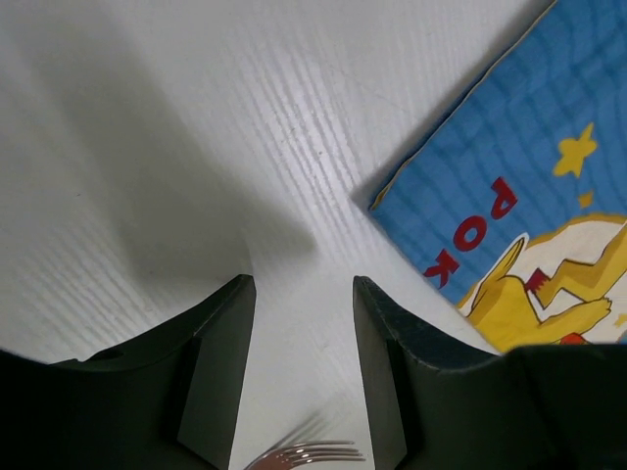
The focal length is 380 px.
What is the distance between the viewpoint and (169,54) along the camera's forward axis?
110mm

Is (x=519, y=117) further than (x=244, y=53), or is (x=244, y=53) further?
(x=519, y=117)

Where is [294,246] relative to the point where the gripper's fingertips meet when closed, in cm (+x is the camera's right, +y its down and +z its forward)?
(-0.3, -1.4, 0.7)

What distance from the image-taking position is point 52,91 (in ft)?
0.34

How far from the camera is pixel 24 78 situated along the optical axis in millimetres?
100

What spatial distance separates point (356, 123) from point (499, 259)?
11.9 centimetres

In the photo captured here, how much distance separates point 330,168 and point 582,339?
273 millimetres

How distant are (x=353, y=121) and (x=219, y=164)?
0.05 m

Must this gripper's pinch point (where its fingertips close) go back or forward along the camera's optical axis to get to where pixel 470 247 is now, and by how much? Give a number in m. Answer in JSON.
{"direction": "forward", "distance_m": 0.044}

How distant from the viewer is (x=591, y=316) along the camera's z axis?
28.5 centimetres

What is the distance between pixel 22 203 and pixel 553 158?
220mm

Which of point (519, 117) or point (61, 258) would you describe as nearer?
point (61, 258)

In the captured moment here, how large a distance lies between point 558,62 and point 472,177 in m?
0.06

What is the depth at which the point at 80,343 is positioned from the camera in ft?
0.45

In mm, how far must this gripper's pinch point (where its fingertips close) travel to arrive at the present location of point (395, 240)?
51

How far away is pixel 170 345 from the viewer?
8.0 centimetres

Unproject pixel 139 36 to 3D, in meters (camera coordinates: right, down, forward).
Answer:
(-0.049, -0.057, 0.106)

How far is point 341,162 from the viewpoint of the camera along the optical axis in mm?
149

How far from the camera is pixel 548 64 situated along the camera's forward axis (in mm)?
162

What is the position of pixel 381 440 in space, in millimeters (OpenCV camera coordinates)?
(16, 47, 91)

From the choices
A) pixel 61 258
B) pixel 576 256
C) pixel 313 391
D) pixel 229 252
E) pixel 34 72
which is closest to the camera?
pixel 34 72

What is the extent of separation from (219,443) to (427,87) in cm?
14.1

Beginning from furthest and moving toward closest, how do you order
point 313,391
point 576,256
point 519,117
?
point 576,256, point 313,391, point 519,117

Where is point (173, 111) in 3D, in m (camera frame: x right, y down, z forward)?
(-0.044, -0.040, 0.117)

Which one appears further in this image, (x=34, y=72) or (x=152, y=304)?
(x=152, y=304)

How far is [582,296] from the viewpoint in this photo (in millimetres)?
265

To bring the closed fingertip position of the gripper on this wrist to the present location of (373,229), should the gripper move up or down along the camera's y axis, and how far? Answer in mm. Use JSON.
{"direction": "up", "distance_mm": 21}
